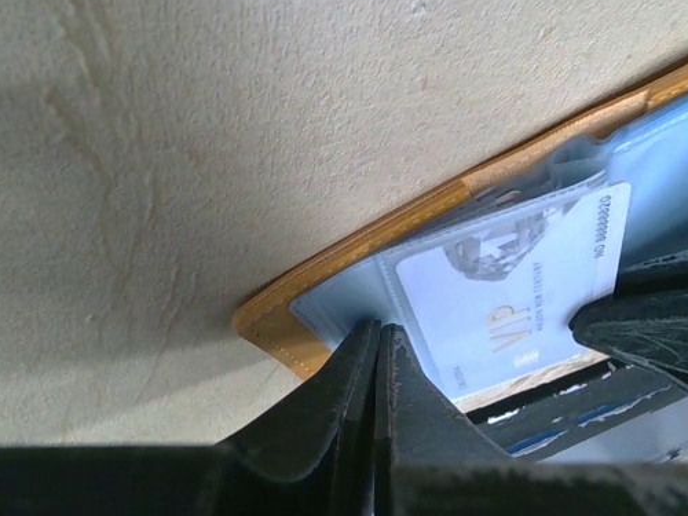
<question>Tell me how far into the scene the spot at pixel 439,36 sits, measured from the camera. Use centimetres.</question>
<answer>I'd say 9.2 cm.</answer>
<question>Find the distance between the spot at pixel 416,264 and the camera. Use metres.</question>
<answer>Looks like 0.130 m.</answer>
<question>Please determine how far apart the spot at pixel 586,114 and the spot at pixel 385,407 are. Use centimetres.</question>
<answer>The distance is about 7.5 cm.</answer>
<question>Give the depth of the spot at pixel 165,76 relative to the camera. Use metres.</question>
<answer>The camera is 0.081 m from the spot at pixel 165,76.</answer>
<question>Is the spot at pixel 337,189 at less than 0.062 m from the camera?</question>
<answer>no</answer>
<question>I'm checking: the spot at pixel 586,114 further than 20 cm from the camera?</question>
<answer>no</answer>
